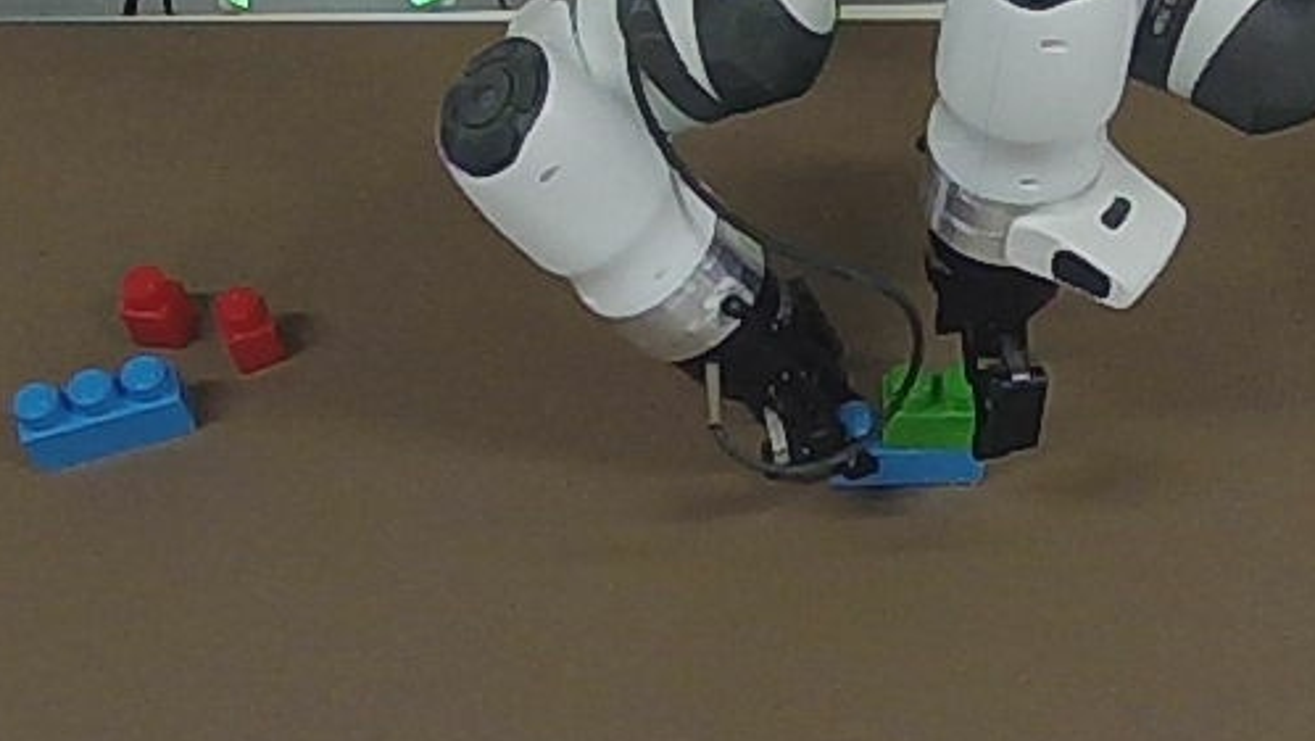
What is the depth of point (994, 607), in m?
0.959
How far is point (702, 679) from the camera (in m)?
0.928
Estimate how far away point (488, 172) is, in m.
0.752
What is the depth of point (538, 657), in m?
0.935
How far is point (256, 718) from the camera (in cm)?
90.9
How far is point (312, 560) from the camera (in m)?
0.968
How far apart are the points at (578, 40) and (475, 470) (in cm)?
31.7
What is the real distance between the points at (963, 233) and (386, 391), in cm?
43.5
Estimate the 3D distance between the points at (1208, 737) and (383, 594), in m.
0.485
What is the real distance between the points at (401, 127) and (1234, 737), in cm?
70.5
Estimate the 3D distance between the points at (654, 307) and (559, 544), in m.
0.223
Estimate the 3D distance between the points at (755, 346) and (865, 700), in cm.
21.8
